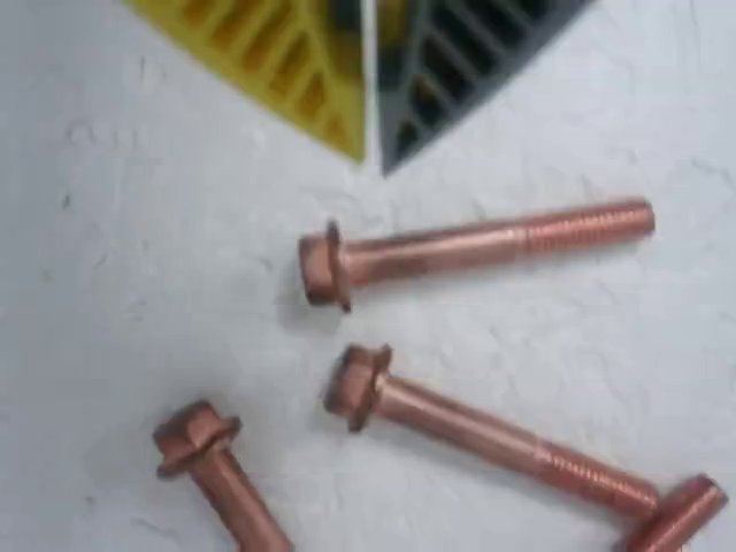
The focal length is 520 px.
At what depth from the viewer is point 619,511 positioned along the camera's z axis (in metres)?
0.200

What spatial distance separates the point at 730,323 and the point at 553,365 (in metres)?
0.073

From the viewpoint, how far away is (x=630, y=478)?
0.202 metres

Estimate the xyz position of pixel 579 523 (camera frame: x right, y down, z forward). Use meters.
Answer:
(0.089, 0.102, 0.210)

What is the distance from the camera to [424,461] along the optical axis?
8.60 inches

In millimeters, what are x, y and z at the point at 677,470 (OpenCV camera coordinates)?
(130, 81, 210)

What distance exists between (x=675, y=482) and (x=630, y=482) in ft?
0.081

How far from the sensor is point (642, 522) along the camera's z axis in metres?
0.204

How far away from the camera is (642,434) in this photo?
21.4cm

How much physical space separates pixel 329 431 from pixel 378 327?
0.049 metres

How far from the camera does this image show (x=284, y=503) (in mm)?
220

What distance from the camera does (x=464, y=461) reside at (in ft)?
0.711

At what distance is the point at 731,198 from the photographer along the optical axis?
21.9cm
